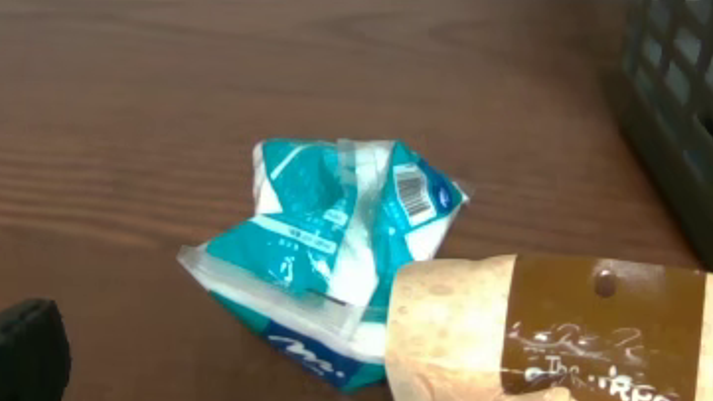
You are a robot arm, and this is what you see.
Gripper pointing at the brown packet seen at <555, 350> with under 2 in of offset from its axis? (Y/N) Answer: N
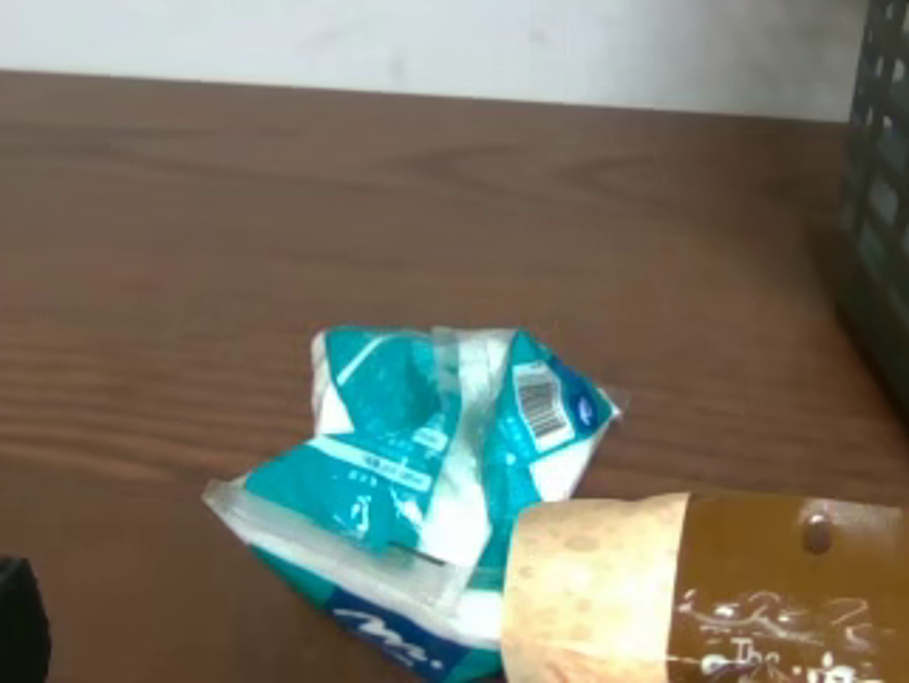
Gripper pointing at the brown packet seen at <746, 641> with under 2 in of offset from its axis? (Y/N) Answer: N
